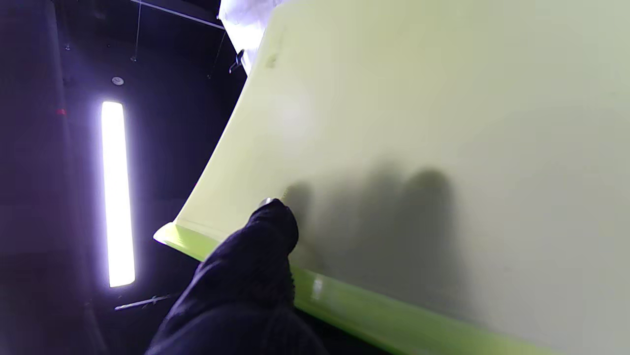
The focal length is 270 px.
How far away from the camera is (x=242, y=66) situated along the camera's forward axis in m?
1.068

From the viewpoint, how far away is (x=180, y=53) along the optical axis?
3262mm

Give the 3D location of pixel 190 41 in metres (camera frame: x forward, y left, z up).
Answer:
(3.203, 1.427, 1.763)

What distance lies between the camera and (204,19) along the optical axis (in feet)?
10.005

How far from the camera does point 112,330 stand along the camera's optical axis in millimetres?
1559

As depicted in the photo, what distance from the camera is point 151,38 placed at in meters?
2.978

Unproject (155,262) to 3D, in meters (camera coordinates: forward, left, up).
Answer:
(1.864, 1.069, -0.512)

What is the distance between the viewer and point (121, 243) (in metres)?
1.598

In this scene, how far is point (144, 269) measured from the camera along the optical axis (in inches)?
70.70

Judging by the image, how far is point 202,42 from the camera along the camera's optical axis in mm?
3273

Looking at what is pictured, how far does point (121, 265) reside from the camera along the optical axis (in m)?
1.537

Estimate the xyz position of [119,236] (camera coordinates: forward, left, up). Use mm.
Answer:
(1605, 1138, -288)
